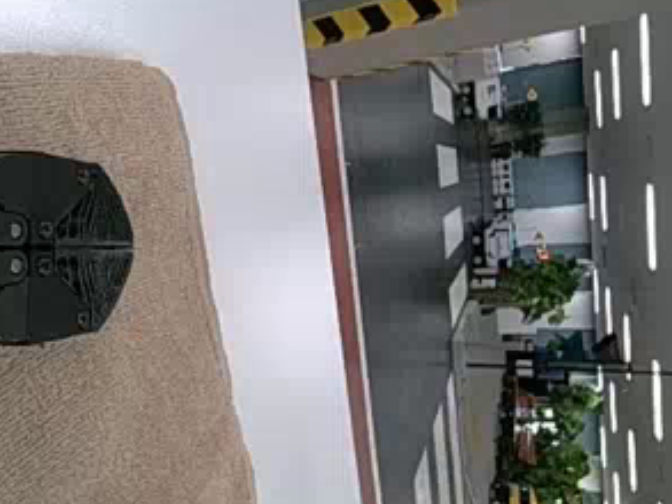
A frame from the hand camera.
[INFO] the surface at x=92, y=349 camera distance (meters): 0.20
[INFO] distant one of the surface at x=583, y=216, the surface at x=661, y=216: surface at x=583, y=216
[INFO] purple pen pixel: Purple pen not found.
